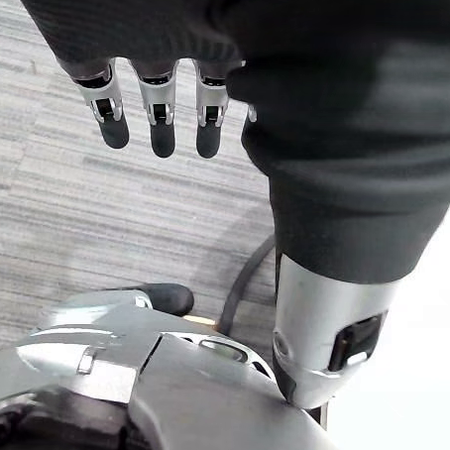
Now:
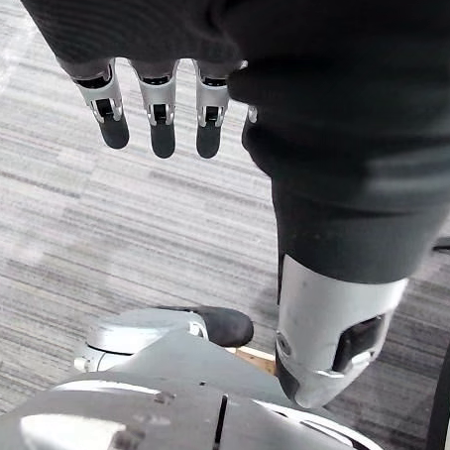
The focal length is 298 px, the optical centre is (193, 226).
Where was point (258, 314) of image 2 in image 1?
[197, 285]
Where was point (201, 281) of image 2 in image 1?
[143, 261]
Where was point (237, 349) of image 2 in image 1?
[180, 317]
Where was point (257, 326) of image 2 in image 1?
[197, 296]
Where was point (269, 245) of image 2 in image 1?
[204, 221]
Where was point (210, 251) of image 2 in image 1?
[150, 232]
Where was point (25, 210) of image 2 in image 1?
out of view
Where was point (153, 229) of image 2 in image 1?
[91, 215]
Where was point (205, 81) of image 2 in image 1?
on the gripper
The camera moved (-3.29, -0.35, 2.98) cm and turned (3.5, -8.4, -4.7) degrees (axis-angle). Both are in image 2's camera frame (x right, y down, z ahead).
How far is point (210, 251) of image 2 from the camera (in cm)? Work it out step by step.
Match in image 1: (150, 232)
Lens distortion: small
Without the rotation = (150, 232) rotated by (-3.5, 8.4, 4.7) degrees = (193, 248)
Parallax in x = 193 - 210 = -17 px
Pixels from centre = 193 - 193 = 0 px
Depth = (focal length × move right - pixels from centre × move ahead) / parallax = (298 × (-3.29) - 0 × 2.98) / (-17) = (-980.42 - 0) / (-17) = -980.42 / (-17) = 57.7 cm
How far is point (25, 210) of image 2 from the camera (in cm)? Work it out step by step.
Match in image 1: out of view, so can't triangulate
Depth ≈ 59.4 cm
